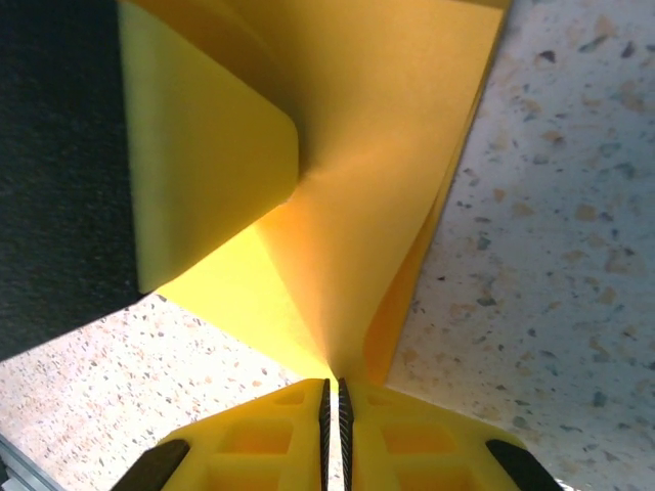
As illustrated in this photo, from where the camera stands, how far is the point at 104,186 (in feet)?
0.16

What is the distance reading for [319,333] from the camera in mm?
99

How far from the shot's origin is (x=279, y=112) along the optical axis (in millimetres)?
72

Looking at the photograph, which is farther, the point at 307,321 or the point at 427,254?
the point at 307,321

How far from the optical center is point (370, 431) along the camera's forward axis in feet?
0.21

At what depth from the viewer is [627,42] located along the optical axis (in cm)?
5.4

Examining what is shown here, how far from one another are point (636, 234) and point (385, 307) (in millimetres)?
46

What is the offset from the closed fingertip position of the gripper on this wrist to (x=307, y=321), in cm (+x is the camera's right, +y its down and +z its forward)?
(-0.7, -1.7, 0.7)

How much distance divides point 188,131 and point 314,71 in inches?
1.31

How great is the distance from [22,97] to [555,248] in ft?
0.25

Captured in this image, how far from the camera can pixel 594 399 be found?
73 millimetres

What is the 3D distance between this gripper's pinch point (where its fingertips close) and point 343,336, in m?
0.01

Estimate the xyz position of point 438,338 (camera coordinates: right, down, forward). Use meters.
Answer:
(0.023, 0.019, 0.084)

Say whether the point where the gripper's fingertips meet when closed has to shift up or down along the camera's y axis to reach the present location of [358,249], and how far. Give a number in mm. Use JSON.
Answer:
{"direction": "up", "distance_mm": 35}

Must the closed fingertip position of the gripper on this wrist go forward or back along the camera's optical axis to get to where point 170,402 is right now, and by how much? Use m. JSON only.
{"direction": "forward", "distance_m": 0.056}

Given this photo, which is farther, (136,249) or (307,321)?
(307,321)

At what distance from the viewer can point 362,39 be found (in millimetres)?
70

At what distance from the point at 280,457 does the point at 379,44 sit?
2.69 inches

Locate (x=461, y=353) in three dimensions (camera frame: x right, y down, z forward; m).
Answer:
(0.027, 0.022, 0.083)

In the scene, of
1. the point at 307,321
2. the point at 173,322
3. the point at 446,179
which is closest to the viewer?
the point at 446,179

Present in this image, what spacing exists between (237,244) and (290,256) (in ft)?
0.05

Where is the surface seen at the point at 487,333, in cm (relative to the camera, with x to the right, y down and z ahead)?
(3.1, 1.7, 7.9)

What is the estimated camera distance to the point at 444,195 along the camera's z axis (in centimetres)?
7.3

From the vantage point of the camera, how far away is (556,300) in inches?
2.77

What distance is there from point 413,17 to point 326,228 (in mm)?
42

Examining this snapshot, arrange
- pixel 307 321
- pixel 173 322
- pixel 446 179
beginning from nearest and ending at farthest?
pixel 446 179
pixel 307 321
pixel 173 322

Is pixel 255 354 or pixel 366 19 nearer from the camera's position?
pixel 366 19
